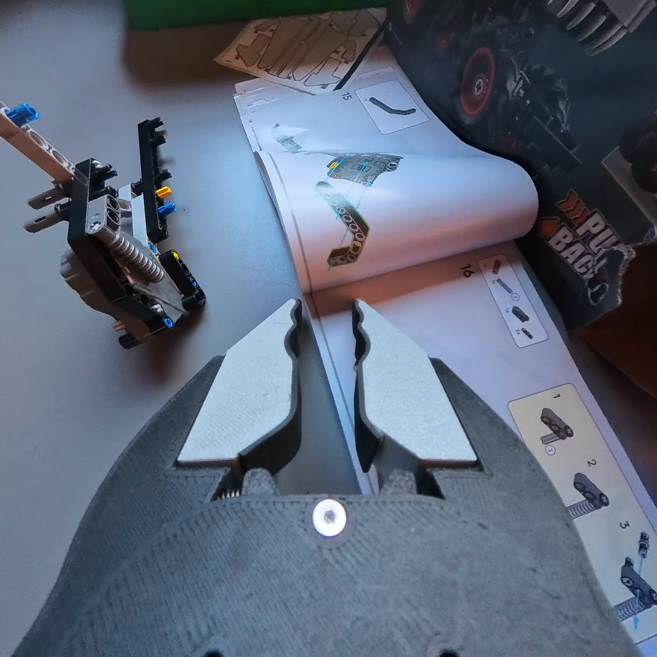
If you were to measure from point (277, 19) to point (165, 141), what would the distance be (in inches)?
5.93

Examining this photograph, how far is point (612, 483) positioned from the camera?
0.426 feet

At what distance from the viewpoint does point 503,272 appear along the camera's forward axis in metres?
0.160

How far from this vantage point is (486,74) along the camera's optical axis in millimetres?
146

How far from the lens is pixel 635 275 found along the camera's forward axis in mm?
116

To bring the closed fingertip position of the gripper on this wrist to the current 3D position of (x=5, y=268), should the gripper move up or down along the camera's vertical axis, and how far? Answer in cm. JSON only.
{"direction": "up", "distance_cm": 2.3}

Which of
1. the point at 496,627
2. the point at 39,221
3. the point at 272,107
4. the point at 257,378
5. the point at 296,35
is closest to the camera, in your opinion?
the point at 496,627

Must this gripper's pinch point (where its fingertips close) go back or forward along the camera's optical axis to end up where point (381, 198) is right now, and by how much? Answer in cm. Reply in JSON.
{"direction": "back", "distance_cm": 2.2}

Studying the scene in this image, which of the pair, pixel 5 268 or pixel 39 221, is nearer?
pixel 39 221

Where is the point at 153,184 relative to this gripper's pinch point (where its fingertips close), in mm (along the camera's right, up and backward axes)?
(-102, 71, -9)

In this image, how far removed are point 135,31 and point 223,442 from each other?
0.354m

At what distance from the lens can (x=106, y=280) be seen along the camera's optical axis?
0.354 ft

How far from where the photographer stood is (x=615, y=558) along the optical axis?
4.78 inches

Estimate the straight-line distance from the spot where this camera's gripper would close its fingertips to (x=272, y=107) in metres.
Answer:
0.163

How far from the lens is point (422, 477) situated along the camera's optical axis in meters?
0.063

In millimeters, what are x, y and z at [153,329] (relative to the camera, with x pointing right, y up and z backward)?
(-82, -1, -129)

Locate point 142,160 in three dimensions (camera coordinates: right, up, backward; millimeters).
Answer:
(-118, 106, -175)

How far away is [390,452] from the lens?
6.7 cm

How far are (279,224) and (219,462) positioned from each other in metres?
0.150

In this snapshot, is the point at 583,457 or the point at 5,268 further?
the point at 5,268

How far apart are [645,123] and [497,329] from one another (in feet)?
0.304

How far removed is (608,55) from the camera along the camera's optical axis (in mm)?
99

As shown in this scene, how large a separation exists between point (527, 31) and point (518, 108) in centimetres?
2.7

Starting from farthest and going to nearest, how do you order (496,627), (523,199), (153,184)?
(153,184) → (523,199) → (496,627)

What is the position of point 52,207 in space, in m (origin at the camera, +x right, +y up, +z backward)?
(-0.186, 0.081, -0.185)

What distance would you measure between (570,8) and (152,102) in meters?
0.256

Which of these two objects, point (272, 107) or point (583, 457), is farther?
point (272, 107)
